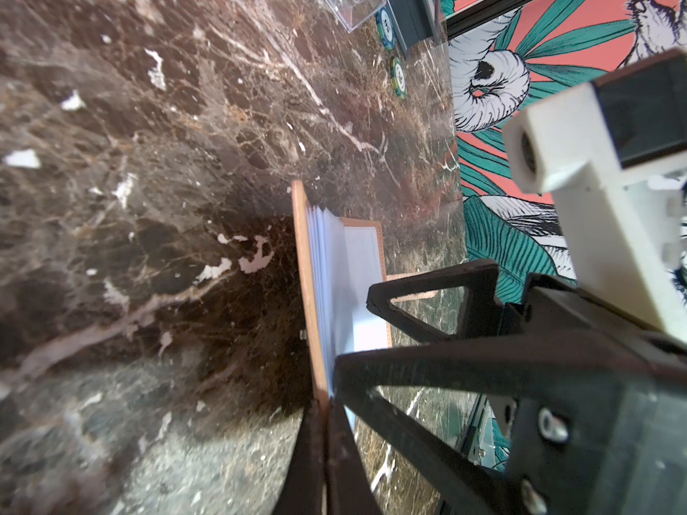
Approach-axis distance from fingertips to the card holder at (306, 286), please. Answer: 2 cm
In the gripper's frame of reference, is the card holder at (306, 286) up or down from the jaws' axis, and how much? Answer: up 3 cm
